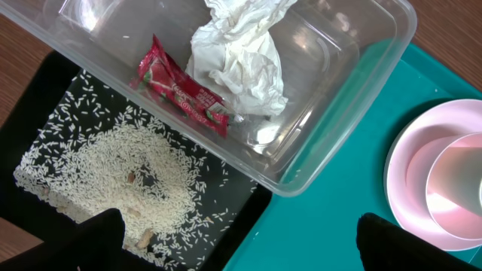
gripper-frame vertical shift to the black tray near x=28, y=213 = 136 millimeters down
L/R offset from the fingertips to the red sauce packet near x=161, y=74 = 85 millimeters left
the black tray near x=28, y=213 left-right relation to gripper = left
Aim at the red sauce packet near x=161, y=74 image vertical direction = up
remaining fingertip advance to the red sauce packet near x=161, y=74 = 188 millimeters
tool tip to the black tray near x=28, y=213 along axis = 145 millimeters
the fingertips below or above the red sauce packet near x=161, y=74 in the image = below
